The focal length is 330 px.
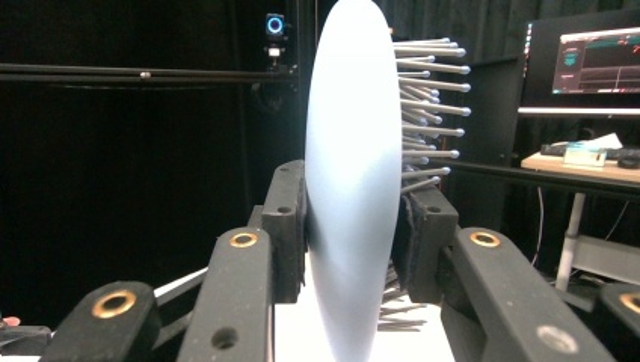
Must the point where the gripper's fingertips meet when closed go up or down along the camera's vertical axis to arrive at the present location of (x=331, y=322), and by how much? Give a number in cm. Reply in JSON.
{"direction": "down", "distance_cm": 3.2}

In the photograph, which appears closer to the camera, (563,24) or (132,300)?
(132,300)

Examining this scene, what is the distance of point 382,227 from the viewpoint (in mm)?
75

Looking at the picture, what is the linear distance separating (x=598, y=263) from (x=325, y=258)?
1703mm

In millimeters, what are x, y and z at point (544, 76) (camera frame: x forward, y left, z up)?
(1273, -878, 409)

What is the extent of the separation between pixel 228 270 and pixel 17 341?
0.32 meters

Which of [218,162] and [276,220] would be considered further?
[218,162]

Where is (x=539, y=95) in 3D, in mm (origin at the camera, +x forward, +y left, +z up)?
(1294, -874, 338)

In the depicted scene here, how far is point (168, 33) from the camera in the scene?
1.07 m

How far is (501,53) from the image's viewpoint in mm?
1748

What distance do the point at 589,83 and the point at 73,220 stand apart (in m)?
1.81

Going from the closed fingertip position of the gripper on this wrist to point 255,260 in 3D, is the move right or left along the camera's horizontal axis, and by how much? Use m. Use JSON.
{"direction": "left", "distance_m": 0.022}

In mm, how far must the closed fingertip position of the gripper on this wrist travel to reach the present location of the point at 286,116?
1422

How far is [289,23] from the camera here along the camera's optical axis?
1.37 metres

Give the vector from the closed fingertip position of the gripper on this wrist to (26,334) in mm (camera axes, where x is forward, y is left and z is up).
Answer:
(149, 243, -116)

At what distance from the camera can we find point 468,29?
6.036 feet

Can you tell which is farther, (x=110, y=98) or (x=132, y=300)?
(x=110, y=98)

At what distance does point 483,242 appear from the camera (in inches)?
2.95

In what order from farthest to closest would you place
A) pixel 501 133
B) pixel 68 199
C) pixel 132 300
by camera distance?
pixel 501 133
pixel 68 199
pixel 132 300

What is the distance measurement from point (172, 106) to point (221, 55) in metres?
0.27

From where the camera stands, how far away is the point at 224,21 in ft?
3.93

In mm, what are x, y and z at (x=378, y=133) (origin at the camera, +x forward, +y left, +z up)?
(70, -13, 10)

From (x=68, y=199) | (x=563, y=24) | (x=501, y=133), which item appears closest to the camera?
(x=68, y=199)

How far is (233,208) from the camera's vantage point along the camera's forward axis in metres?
1.39

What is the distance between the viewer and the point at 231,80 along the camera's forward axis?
3.912ft

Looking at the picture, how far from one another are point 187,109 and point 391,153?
121.7cm

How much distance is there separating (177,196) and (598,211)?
168.1 centimetres
